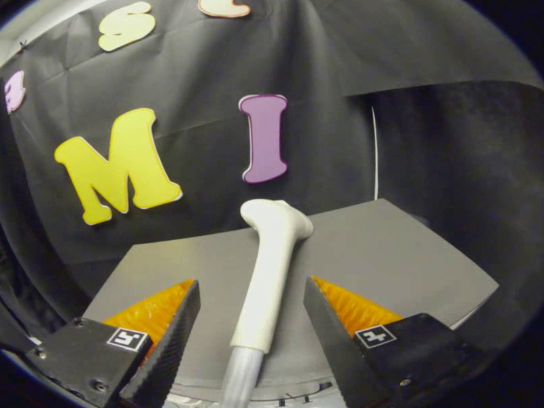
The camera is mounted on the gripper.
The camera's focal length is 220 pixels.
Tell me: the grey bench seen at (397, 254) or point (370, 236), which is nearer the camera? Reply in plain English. The grey bench seen at (397, 254) is nearer the lens.
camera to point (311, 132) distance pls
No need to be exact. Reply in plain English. 586 mm or so.
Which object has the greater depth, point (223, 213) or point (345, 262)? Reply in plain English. The more distant is point (223, 213).
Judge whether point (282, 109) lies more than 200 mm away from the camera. Yes.
